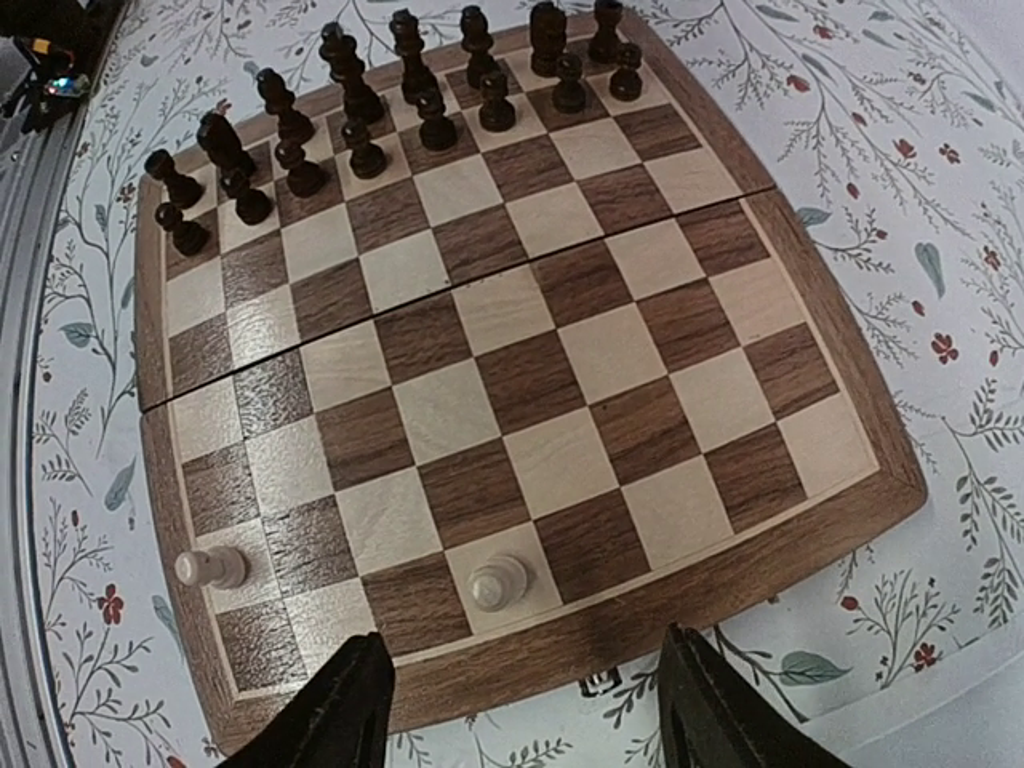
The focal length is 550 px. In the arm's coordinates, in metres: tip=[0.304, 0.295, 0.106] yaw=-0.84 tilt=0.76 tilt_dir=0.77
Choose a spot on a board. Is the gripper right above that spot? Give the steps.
Board: pixel (564, 344)
Spot straight below the gripper: (530, 616)
Error right in the image ≈ 0.014 m
Error up in the image ≈ 0.091 m
Image right, in the arm's axes = (cos(yaw), sin(yaw)) = (cos(-0.84), sin(-0.84)) = (0.667, -0.745)
Image up, in the arm's axes = (-sin(yaw), cos(yaw)) = (0.745, 0.667)
Move = error right × image right + error up × image up = 0.014 × (0.667, -0.745) + 0.091 × (0.745, 0.667) = (0.077, 0.050) m
Target = tip + move = (0.304, 0.295) + (0.077, 0.050) = (0.381, 0.345) m
Distance to move = √(0.077² + 0.050²) = 0.092 m
Lined up (within 0.02 m)? 0.092 ≥ 0.02, so no
